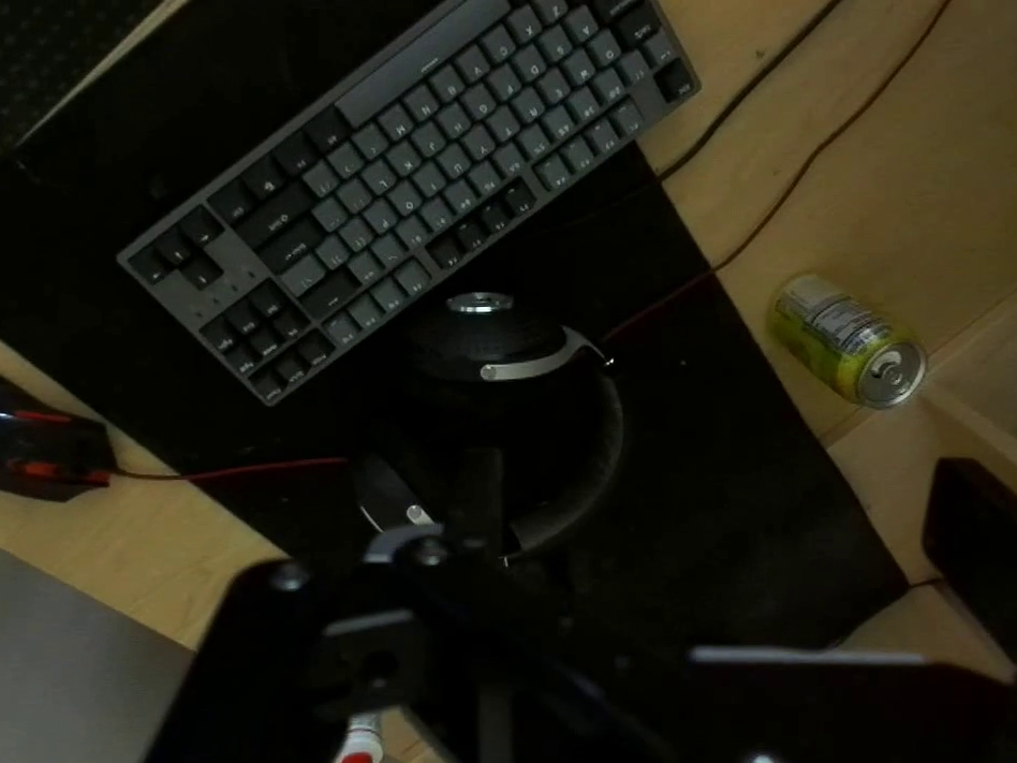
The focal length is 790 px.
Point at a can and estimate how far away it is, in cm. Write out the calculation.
Pixel: (834, 326)
Edges: (773, 300), (917, 389)
Apparent span = sqrt((917 - 773)**2 + (389 - 300)**2) = 169 px
True span ~ 12.7 cm
Depth = focal length * true span / apparent span = 790 * 12.7 / 169 = 59.4 cm
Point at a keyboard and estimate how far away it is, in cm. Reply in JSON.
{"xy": [415, 182], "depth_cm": 48.7}
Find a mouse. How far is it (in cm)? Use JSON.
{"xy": [9, 436], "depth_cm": 50.2}
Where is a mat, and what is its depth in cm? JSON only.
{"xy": [726, 463], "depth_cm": 70.4}
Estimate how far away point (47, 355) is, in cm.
51.1
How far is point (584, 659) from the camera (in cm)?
8.6
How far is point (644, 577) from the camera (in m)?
0.75
